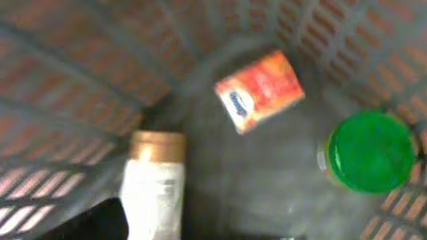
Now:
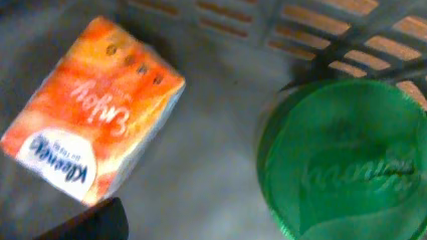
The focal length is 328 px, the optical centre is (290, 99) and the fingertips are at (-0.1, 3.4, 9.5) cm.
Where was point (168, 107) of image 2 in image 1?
[291, 105]
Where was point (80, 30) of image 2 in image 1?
[269, 52]
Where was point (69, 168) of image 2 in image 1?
[240, 109]
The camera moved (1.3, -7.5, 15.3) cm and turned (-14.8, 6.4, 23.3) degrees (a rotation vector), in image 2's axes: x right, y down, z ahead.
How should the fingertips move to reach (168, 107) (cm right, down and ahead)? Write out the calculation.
In image 1: (291, 105)
Lens distortion: small
Corrected for the turn = (291, 105) rotated by (14.8, -6.4, -23.3) degrees = (239, 27)
Parallax in y = 27 - 107 = -80 px
Pixels from centre = 27 - 99 = -72 px
Depth = (focal length * move down - pixels from centre * move ahead) / parallax = (328 * (-7.5) - (-72) * 15.3) / (-80) = (-2460 - (-1101.6)) / (-80) = -1358.4 / (-80) = 17.0 cm
Right of the camera = (x - centre x) * depth / focal length = (168 - 290) * 17.0 / 328 = -6.3 cm
Down from the camera = (y - centre y) * depth / focal length = (107 - 99) * 17.0 / 328 = 0.4 cm
Offset = (right, down, depth) - fingertips = (-6.3, 0.4, 17.0) - (-0.1, 3.4, 9.5) = (-6.2, -3.0, 7.5) cm
Between the fingers? no
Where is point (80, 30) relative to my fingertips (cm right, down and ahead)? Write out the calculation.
In image 1: (269, 52)
Lens distortion: small
Corrected for the turn = (269, 52) rotated by (14.8, -6.4, -23.3) degrees = (193, -18)
Parallax in x = 193 - 80 = 113 px
Pixels from centre = 193 - 290 = -97 px
Depth = (focal length * move right - pixels from centre * move ahead) / parallax = (328 * 1.3 - (-97) * 15.3) / 113 = (426.4 - (-1484.1)) / 113 = 1910.5 / 113 = 16.9 cm
Right of the camera = (x - centre x) * depth / focal length = (80 - 290) * 16.9 / 328 = -10.8 cm
Down from the camera = (y - centre y) * depth / focal length = (30 - 99) * 16.9 / 328 = -3.6 cm
Offset = (right, down, depth) - fingertips = (-10.8, -3.6, 16.9) - (-0.1, 3.4, 9.5) = (-10.7, -7.0, 7.4) cm
Between the fingers? no
